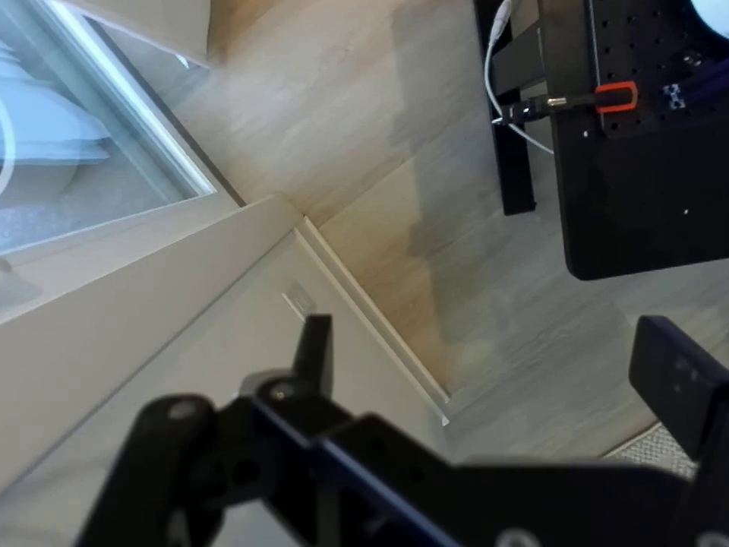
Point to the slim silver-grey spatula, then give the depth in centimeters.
No slim silver-grey spatula visible

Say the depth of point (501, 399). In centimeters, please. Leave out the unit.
144.0

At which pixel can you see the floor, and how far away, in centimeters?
(380, 175), 132.7 cm

